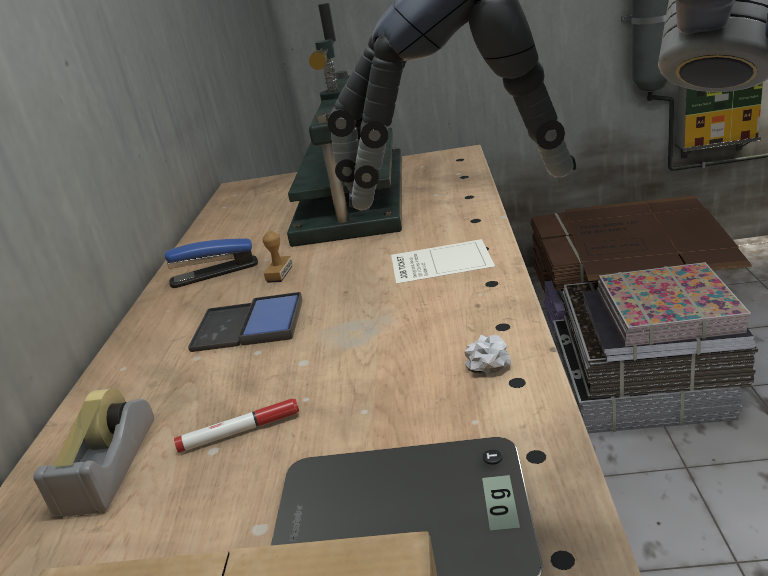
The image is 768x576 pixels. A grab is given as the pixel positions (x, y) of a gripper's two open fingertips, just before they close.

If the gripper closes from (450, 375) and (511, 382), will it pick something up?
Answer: No

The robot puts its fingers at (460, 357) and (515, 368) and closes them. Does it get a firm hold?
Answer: Yes

